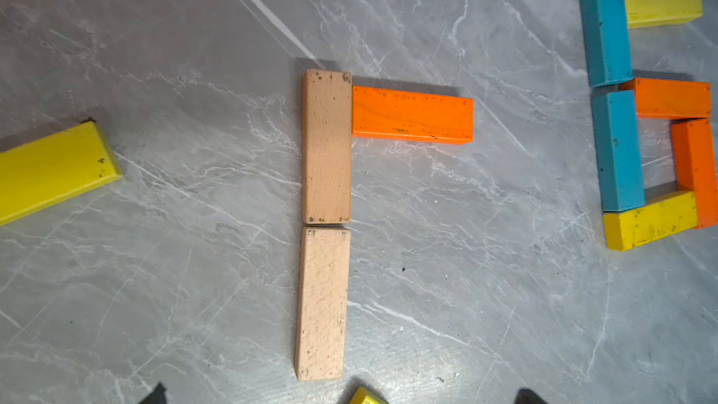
From the image, estimate how long the plain tan block at pixel [325, 242] really is.
a: 9 centimetres
b: 16 centimetres
a
6 centimetres of clearance, enough for the orange bar at pixel [406, 116]?
a: No
b: Yes
b
How wide is the plain tan block at pixel [325, 242] from the gripper's point of view?
a: 3 centimetres
b: 1 centimetre
a
